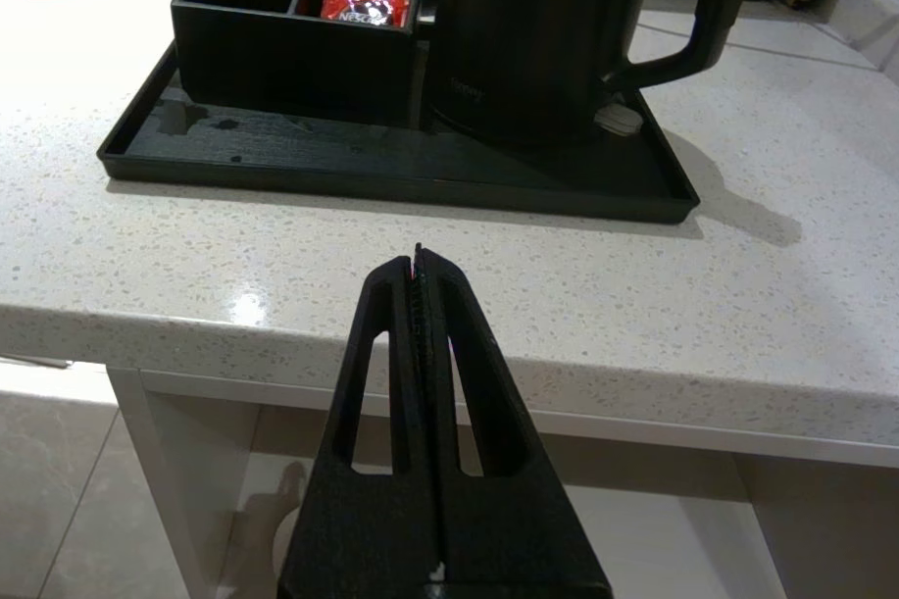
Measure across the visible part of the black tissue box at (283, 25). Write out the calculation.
True span ≈ 15.7 cm
Endpoints: (171, 12), (415, 41)
Span in pixels = √((415 − 171)² + (41 − 12)²) = 246 px
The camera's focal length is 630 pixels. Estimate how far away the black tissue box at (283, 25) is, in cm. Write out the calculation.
Depth = focal length × true span / span in pixels = 630 × 15.7 / 246 = 40.2 cm
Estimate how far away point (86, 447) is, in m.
1.246
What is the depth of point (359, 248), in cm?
32.4
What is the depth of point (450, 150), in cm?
39.9
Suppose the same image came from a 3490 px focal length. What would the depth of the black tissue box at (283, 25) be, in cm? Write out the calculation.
Depth = focal length × true span / span in pixels = 3490 × 15.7 / 246 = 222.7 cm
